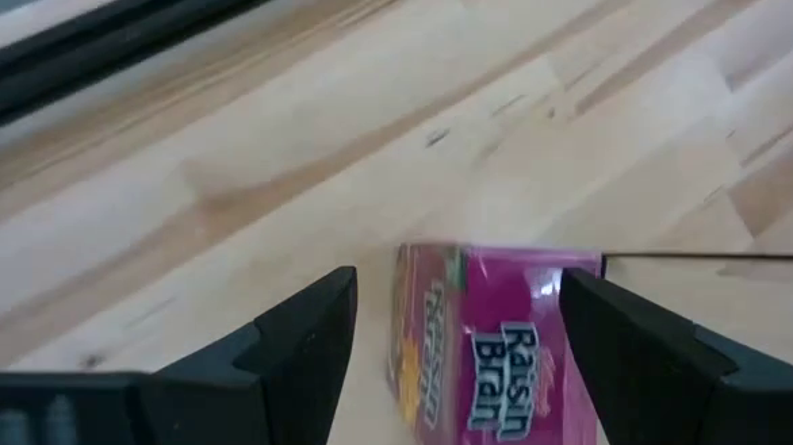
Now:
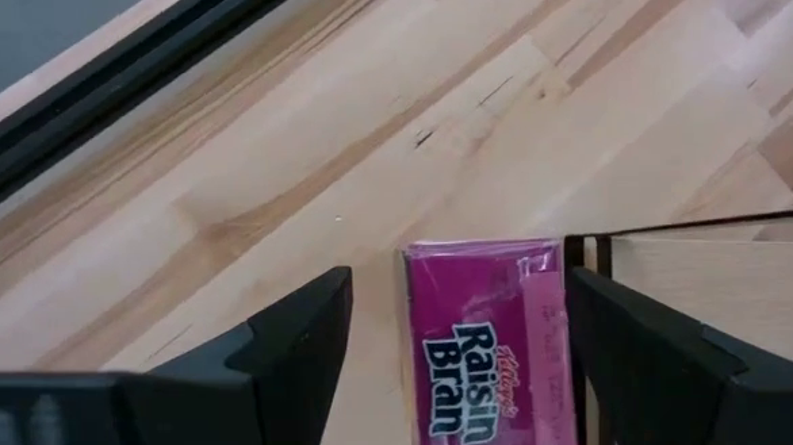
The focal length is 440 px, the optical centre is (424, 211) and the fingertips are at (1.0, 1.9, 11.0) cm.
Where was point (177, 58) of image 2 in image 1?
[197, 18]
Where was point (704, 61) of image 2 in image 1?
[694, 107]
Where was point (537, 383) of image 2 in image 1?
[570, 385]
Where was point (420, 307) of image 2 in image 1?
[471, 304]
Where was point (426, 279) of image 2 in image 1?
[481, 277]
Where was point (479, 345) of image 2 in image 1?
[523, 346]
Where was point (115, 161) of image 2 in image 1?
[116, 113]
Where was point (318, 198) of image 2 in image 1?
[327, 183]
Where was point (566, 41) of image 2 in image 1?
[578, 68]
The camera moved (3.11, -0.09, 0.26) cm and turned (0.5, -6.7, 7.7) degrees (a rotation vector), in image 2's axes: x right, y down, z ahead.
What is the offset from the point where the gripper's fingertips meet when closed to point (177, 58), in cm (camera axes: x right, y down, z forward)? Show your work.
In image 1: (197, 18)
Lens distortion: small
Without the rotation = (197, 18) rotated by (-0.5, 6.7, -7.7) degrees = (238, 60)
Parallax in x = 238 − 177 = 61 px
Pixels from centre = 238 − 424 = -186 px
Depth = (focal length × move right − pixels from centre × move ahead) ÷ parallax = (440 × 3.11 − (-186) × 0.26) ÷ 61 = (1368.4 − (-48.36)) ÷ 61 = 1416.76 ÷ 61 = 23.2 cm
Right of the camera ≈ -13.1 cm
Down from the camera ≈ -8.2 cm
From the fingertips = (right, down, depth) − fingertips = (-13.1, -8.2, 23.2) − (1.0, 1.9, 11.0) = (-14.1, -10.1, 12.2) cm
Between the fingers? no
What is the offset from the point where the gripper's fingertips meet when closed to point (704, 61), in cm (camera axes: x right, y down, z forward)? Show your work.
In image 1: (694, 107)
Lens distortion: small
Without the rotation = (694, 107) rotated by (-0.5, 6.7, -7.7) degrees = (752, 61)
Parallax in x = 752 − 704 = 48 px
Pixels from centre = 752 − 424 = 328 px
Depth = (focal length × move right − pixels from centre × move ahead) ÷ parallax = (440 × 3.11 − 328 × 0.26) ÷ 48 = (1368.4 − 85.28) ÷ 48 = 1283.12 ÷ 48 = 26.7 cm
Right of the camera ≈ 17.2 cm
Down from the camera ≈ -9.2 cm
From the fingertips = (right, down, depth) − fingertips = (17.2, -9.2, 26.7) − (1.0, 1.9, 11.0) = (16.2, -11.1, 15.7) cm
Between the fingers? no
